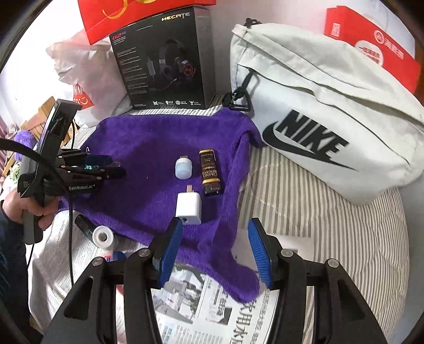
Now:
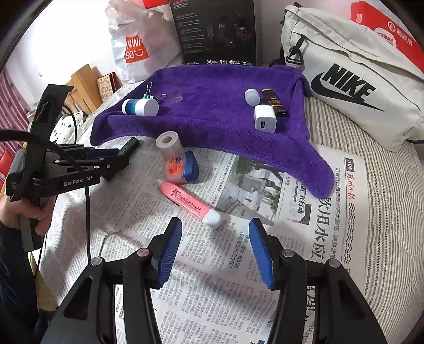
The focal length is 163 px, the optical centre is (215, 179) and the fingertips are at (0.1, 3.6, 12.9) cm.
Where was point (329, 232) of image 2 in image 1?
[249, 331]
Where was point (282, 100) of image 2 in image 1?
[221, 165]
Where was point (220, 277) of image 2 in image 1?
out of view
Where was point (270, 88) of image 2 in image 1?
[211, 146]
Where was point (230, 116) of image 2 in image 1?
[159, 198]
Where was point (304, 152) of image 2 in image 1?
[218, 266]
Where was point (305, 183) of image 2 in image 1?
[225, 288]
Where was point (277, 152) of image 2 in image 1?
[193, 261]
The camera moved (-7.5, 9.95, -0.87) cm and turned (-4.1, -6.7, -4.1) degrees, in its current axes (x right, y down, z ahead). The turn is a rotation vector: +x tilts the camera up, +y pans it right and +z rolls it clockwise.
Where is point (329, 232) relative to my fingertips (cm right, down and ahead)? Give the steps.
Match in image 1: (249, 331)
Lens distortion: too large to triangulate
Depth by eye ~ 12.6 cm
Right of the camera ~ 11.2 cm
Down from the camera ~ 5.2 cm
From the fingertips = (right, down, depth) - fingertips = (11.2, 5.2, 12.6) - (0.1, 3.6, 12.9) = (11.1, 1.6, -0.3) cm
Between the fingers? no
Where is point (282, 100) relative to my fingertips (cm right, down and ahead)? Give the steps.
Match in image 1: (221, 165)
Lens distortion: too large to triangulate
Depth by eye ~ 23.8 cm
Right of the camera ~ 11.4 cm
Down from the camera ~ -13.5 cm
From the fingertips = (right, down, depth) - fingertips = (11.4, -13.5, 23.8) - (0.1, 3.6, 12.9) = (11.3, -17.1, 10.9) cm
Between the fingers? no
